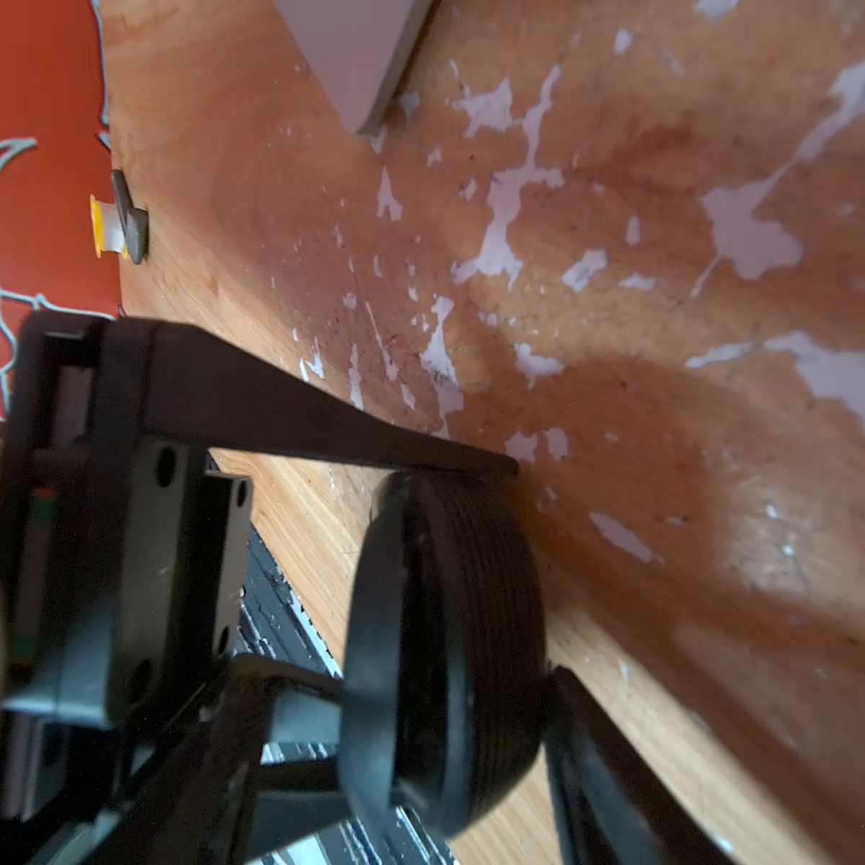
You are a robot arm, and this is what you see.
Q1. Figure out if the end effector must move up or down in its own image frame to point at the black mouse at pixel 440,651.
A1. up

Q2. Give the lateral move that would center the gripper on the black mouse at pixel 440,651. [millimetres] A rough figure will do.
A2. right by 5 millimetres

